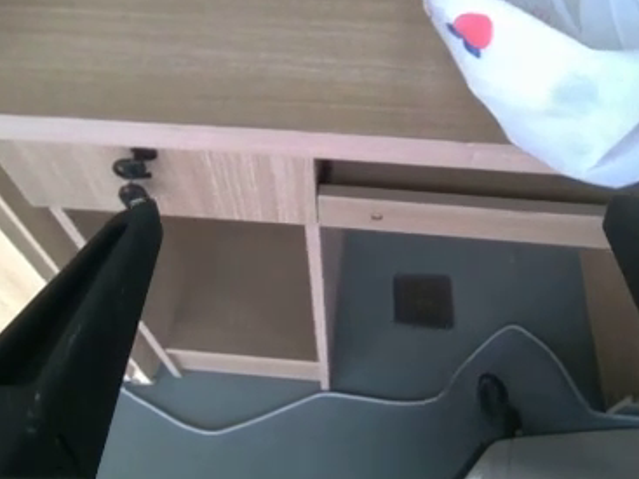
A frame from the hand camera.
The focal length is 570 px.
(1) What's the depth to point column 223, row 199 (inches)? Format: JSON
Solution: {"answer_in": 21.1}
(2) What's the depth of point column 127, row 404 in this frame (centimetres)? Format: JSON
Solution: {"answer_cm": 105.4}
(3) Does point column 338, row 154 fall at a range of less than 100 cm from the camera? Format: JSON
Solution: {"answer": true}
